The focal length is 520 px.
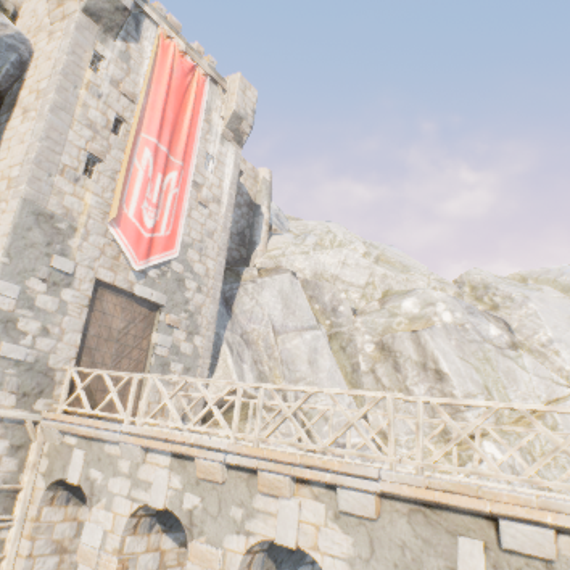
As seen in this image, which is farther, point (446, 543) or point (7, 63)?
point (7, 63)

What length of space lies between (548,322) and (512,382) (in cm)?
483

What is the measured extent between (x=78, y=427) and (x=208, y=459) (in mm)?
4021

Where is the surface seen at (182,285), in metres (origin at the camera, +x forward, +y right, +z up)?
(18.43, -3.76, 0.03)

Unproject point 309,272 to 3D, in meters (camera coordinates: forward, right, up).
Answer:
(28.54, 1.23, 0.79)

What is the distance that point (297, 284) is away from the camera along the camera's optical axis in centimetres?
2628

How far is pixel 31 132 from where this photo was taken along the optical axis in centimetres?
1376

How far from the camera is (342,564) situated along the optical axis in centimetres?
887

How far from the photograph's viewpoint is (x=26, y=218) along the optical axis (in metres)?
13.0

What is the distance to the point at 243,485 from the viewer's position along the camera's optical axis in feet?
33.2

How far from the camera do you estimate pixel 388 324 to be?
1097 inches

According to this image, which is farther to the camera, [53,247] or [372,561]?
[53,247]

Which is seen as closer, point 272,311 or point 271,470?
point 271,470

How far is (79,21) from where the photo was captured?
1463 cm

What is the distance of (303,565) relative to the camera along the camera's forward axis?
1178 cm

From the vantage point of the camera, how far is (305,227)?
32.3m

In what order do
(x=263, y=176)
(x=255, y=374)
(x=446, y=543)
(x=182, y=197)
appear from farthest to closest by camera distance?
1. (x=263, y=176)
2. (x=255, y=374)
3. (x=182, y=197)
4. (x=446, y=543)

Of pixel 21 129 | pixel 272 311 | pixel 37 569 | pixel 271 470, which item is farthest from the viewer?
pixel 272 311

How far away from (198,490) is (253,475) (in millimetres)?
1322

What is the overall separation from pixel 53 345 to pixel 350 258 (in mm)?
18846

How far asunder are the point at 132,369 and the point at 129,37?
11196 millimetres

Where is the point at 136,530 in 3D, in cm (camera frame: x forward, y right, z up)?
(1152, -332, -533)

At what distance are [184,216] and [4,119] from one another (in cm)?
680
